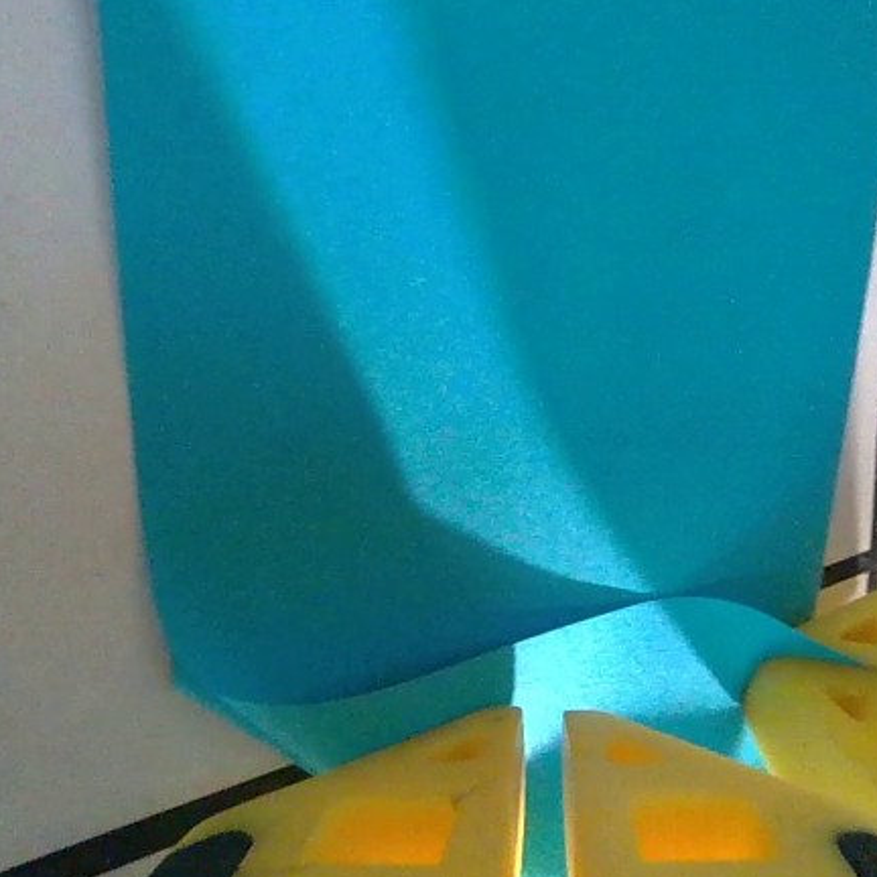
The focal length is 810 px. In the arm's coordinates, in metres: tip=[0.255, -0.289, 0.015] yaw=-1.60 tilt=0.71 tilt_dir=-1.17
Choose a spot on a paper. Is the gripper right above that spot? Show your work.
Paper: at (490, 327)
Where the gripper would land: (509, 726)
Gap right in the image ≈ -0.002 m
Gap up in the image ≈ 0.048 m
Image right, in the arm's axes = (cos(yaw), sin(yaw)) = (cos(-1.60), sin(-1.60)) = (-0.029, -1.000)
Image up, in the arm's axes = (-sin(yaw), cos(yaw)) = (1.000, -0.029)
Move = gap right × image right + gap up × image up = -0.002 × (-0.029, -1.000) + 0.048 × (1.000, -0.029) = (0.048, 0.001) m
Target = tip + move = (0.255, -0.289) + (0.048, 0.001) = (0.303, -0.288) m
Distance to move = √(0.048² + 0.001²) = 0.048 m
Lined up (within 0.02 m)? 0.048 ≥ 0.02, so no
